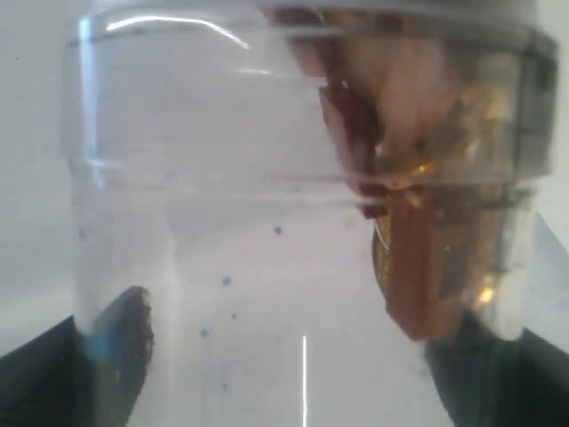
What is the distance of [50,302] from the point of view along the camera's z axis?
15.72 inches

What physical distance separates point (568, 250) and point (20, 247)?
21.80 inches

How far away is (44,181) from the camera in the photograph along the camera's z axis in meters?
0.41

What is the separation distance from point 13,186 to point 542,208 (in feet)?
1.73

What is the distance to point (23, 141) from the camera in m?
0.41

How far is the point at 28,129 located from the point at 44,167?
0.04 meters

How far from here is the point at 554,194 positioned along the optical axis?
44.4 cm

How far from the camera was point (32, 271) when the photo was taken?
399mm

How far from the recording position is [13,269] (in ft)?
1.30

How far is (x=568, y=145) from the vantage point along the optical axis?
386 millimetres

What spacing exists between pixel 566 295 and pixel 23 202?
56.0 centimetres

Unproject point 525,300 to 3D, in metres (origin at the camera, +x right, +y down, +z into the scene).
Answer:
(0.260, 0.114, 0.474)

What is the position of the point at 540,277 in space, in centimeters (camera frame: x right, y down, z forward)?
(27.7, 9.1, 47.7)

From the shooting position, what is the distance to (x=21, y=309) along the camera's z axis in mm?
394
